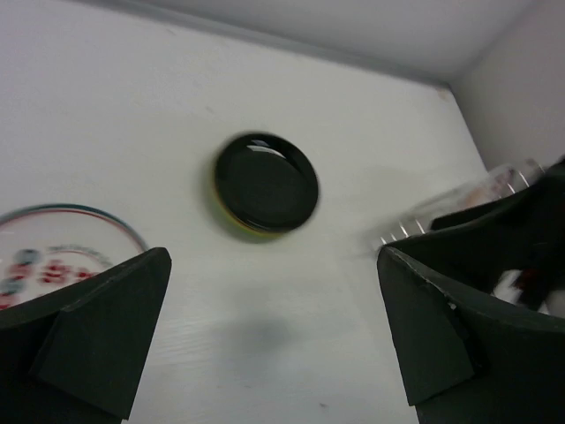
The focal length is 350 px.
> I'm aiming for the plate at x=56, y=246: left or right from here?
left
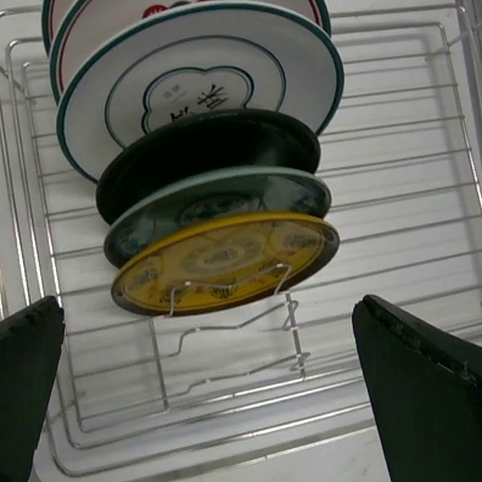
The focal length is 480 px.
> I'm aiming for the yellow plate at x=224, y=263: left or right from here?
right
